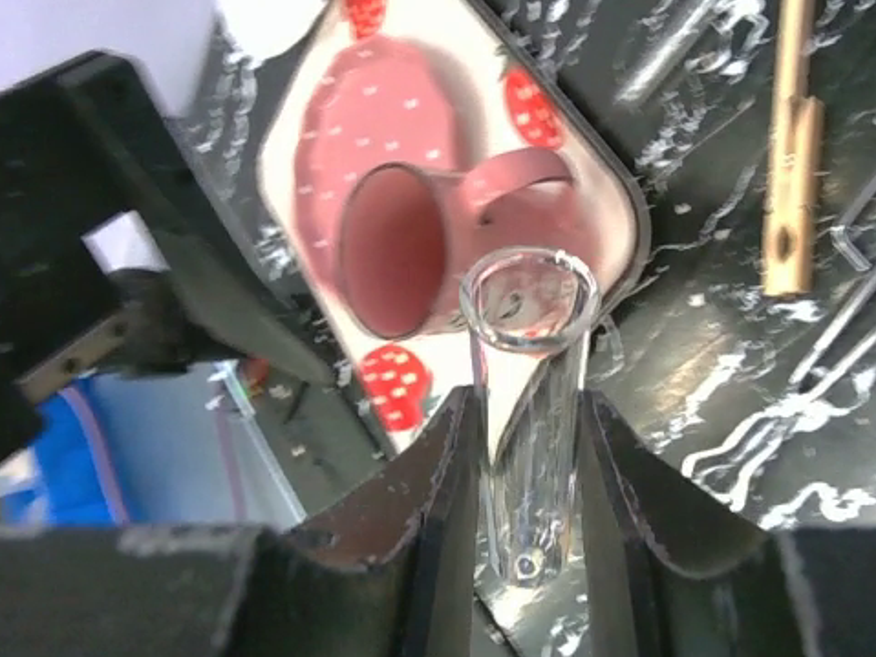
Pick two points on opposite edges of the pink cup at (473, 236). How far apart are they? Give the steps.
Real size ~ 13.4 cm
Edge pixels: (335, 262), (583, 216)
Size in pixels = sqrt((583 - 335)**2 + (262 - 216)**2) = 252 px
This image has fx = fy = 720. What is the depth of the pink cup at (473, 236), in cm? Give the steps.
Distance = focal length * real size / size in pixels = 720 * 13.4 / 252 = 38.3 cm
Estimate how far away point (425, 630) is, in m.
0.071
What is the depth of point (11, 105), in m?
0.205
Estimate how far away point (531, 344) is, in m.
0.118
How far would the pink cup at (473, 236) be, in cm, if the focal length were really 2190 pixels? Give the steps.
Distance = focal length * real size / size in pixels = 2190 * 13.4 / 252 = 116.5 cm
